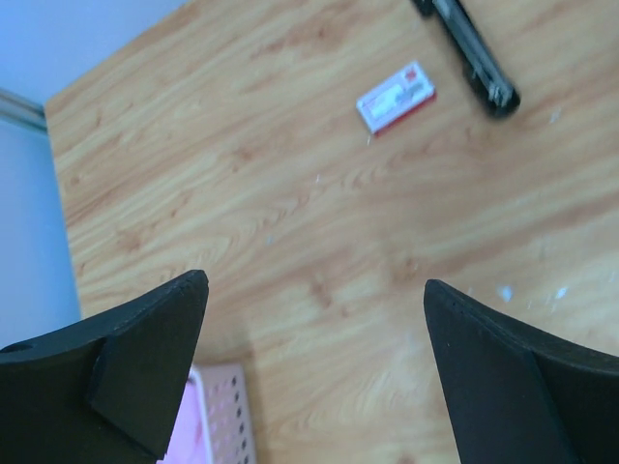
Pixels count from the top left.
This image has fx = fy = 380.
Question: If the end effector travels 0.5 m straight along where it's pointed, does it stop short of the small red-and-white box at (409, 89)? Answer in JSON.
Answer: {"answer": false}

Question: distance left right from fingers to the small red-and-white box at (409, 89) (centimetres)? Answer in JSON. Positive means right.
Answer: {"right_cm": 8}

